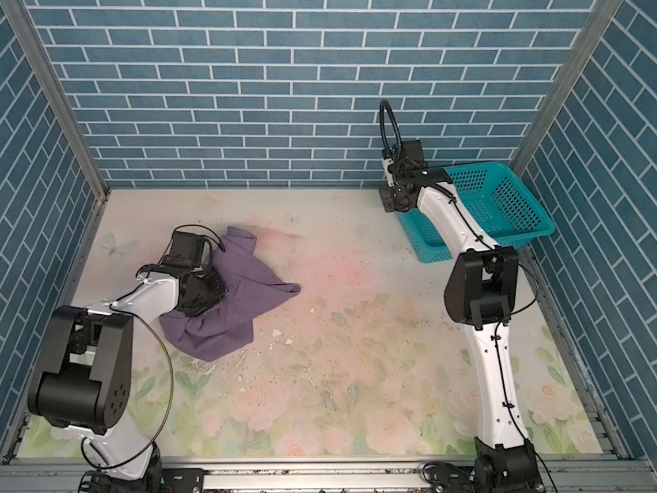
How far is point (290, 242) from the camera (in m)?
1.118
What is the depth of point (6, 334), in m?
0.856
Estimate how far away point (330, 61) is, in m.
0.971
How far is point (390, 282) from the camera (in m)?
1.051
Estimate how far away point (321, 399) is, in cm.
86.3
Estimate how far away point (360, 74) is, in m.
0.989
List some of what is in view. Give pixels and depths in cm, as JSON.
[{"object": "aluminium front rail", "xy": [641, 490], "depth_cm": 77.4}]
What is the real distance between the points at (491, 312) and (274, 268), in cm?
51.6
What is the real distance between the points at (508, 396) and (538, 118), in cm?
73.3
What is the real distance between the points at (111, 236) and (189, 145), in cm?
31.9
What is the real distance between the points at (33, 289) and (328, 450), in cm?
71.3
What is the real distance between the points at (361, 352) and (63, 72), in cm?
93.2
